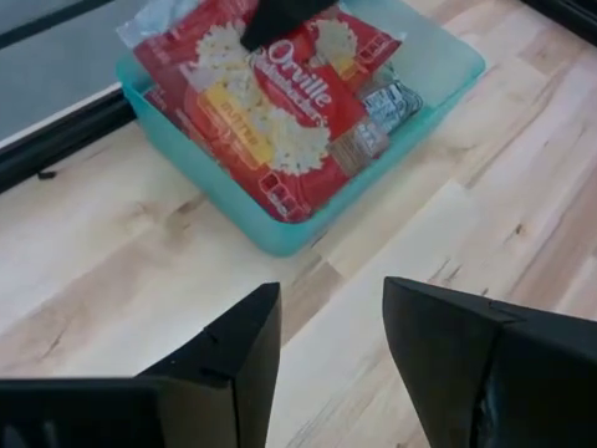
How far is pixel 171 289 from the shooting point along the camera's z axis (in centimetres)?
28.4

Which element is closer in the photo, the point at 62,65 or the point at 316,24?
the point at 316,24

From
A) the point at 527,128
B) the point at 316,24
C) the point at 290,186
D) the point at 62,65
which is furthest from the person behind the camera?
the point at 62,65

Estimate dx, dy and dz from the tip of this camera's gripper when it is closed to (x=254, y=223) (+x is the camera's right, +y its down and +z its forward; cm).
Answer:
(-4.0, -2.1, 18.0)

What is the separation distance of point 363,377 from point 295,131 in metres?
0.176

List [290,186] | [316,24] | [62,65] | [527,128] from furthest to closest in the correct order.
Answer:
[62,65] → [527,128] → [316,24] → [290,186]

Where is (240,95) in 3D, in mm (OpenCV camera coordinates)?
(-43, -94, 295)

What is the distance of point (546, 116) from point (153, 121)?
40.5 cm

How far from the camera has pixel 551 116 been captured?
44.1 centimetres

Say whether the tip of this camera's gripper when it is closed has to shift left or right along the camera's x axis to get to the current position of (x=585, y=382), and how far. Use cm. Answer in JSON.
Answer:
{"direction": "right", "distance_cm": 2.0}

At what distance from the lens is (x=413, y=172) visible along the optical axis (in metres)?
0.374

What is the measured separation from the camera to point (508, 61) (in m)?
0.481

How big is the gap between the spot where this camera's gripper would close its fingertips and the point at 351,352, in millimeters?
179

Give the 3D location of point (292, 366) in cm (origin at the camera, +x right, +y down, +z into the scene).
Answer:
(-0.4, 9.3, 26.2)

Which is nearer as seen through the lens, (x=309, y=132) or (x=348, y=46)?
(x=309, y=132)

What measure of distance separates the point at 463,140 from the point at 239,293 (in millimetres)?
273

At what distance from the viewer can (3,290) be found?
0.838 feet

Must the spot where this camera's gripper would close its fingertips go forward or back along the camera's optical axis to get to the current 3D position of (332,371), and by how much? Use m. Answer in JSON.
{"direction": "forward", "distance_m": 0.155}

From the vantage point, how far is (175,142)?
0.306 m

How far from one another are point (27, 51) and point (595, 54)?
5.184 feet

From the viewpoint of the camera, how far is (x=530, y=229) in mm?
358

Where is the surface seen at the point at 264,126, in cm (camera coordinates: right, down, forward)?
(-2.5, -7.0, 29.0)

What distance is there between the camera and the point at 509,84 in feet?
1.508

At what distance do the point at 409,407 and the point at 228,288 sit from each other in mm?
147

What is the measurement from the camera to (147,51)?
293 millimetres

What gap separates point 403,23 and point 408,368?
0.382 m

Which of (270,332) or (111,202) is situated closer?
(270,332)
